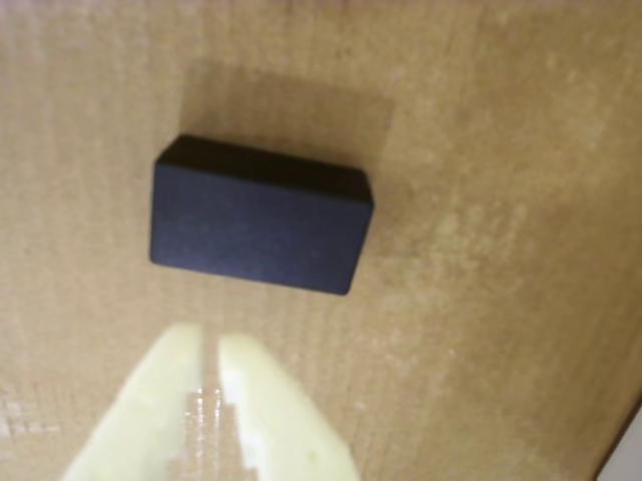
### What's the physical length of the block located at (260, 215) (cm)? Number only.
3.4

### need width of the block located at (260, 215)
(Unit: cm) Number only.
2.2

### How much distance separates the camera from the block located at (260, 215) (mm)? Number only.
134

